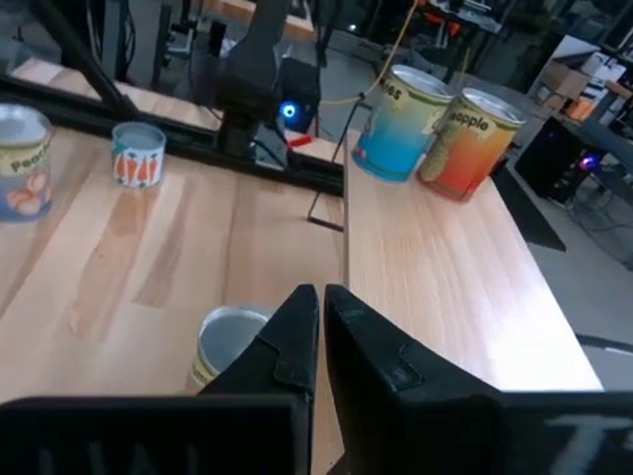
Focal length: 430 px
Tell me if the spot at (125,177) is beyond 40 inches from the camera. no
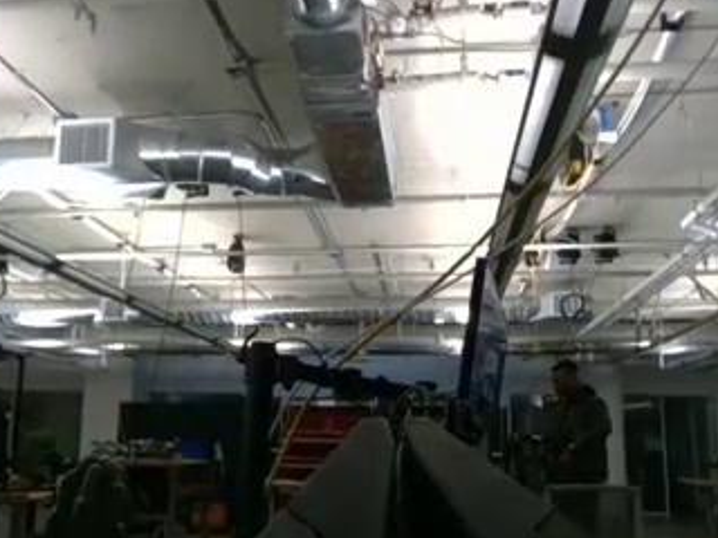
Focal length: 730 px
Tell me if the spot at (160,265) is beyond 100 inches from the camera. yes
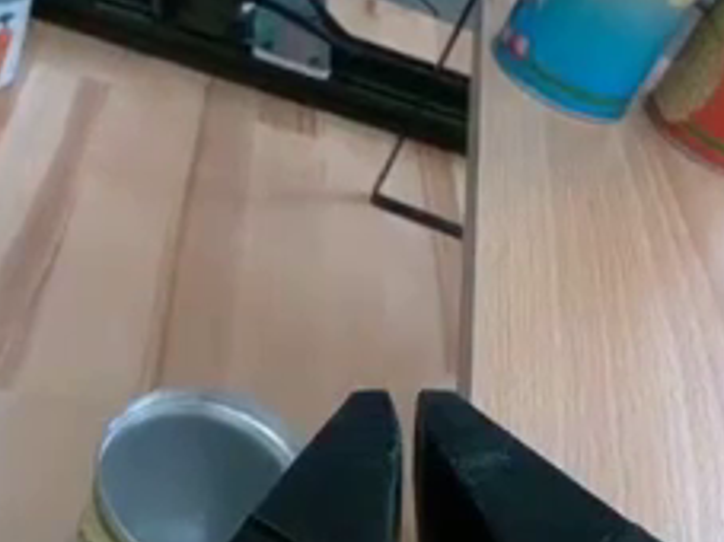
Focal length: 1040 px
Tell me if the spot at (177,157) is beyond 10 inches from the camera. yes
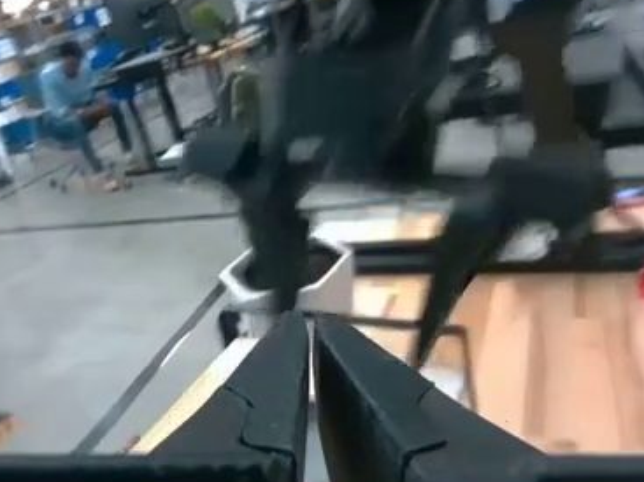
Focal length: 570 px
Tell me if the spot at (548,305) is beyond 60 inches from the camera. no
